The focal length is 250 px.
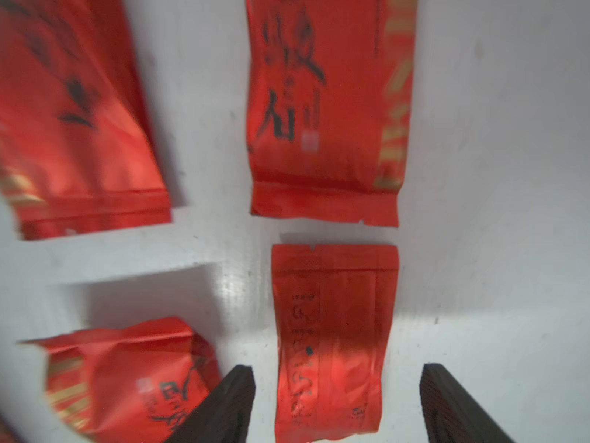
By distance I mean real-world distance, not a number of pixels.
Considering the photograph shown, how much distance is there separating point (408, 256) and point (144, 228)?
112 mm

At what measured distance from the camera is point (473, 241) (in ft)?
0.355

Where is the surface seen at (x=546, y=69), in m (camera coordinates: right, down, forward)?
(0.101, -0.057, 0.092)

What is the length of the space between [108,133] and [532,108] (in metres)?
0.158

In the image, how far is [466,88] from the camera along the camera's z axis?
3.67 inches

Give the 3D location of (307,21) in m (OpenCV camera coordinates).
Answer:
(0.004, -0.057, 0.078)

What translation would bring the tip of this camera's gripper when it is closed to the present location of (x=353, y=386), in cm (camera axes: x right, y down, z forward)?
(1.3, 1.7, 1.8)

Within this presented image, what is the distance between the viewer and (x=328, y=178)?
0.286ft

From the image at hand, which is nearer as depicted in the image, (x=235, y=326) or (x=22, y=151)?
(x=22, y=151)

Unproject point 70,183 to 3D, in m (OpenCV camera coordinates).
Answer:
(-0.074, -0.012, 0.090)

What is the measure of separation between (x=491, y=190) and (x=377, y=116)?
6.6 cm

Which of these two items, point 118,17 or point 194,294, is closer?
point 118,17

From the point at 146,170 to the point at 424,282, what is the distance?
12.3 cm

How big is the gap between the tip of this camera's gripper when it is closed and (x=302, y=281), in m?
0.034

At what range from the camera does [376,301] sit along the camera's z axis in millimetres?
104

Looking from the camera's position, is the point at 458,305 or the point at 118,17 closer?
the point at 118,17

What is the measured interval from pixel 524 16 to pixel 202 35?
118mm

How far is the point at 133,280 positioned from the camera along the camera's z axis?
0.108 meters

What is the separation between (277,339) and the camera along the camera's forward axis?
10.7cm

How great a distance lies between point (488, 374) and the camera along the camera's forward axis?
5.00 inches

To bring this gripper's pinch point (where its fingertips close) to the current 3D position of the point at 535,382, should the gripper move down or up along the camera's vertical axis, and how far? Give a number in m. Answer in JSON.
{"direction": "down", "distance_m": 0.034}

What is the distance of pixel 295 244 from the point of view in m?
0.105

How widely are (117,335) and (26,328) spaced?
0.148ft

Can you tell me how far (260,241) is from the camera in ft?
0.349

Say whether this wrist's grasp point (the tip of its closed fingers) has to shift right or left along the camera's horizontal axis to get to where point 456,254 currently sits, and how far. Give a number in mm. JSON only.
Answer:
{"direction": "right", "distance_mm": 63}
